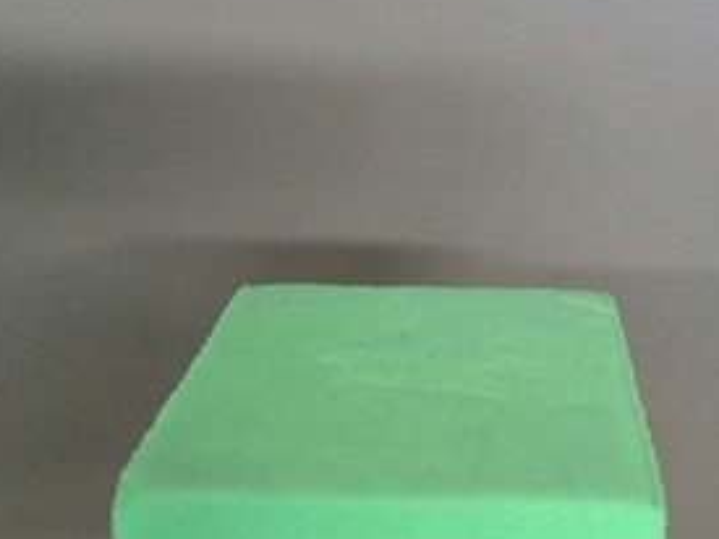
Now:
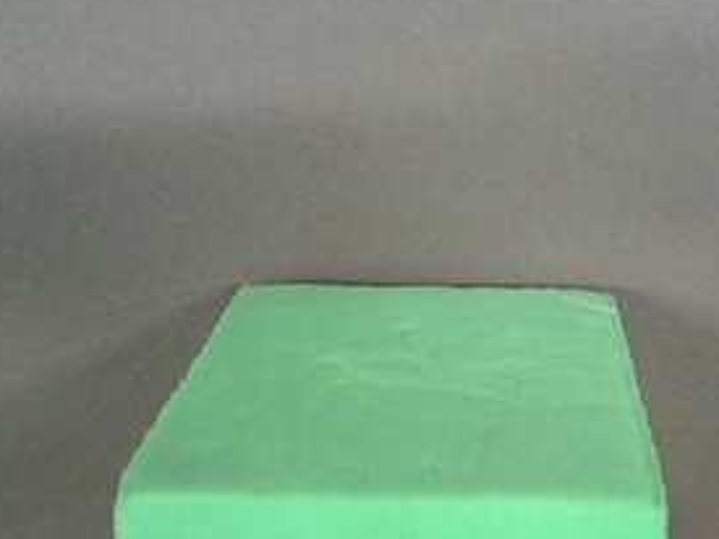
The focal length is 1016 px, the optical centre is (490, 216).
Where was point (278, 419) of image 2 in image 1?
moved
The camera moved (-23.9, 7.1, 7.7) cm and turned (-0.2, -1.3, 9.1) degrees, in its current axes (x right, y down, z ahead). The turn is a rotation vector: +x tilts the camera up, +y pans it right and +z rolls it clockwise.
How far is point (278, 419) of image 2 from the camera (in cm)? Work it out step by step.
Same point in image 1: it moved, so can't triangulate
Depth by eye ≈ 12.0 cm
